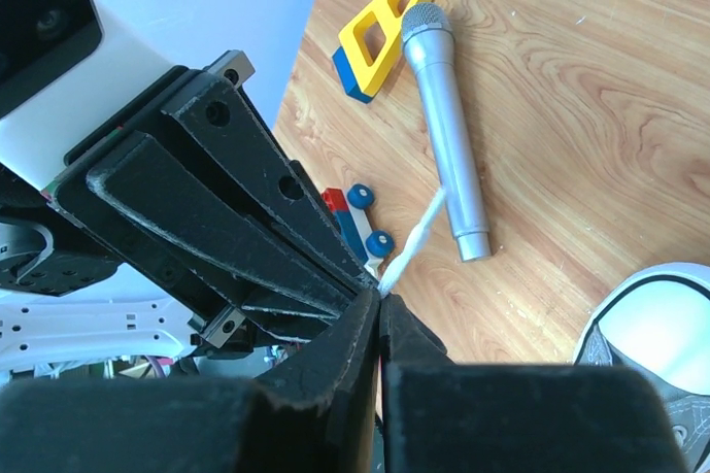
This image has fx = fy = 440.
The mic at (429, 40) closer than 160 mm to the fingertips?

No.

tcp to the shoe at (674, 327) along the approach axis, how far

30 mm.

From the jaws, how far left or right is the shoe at (674, 327)?

147 mm to the right.

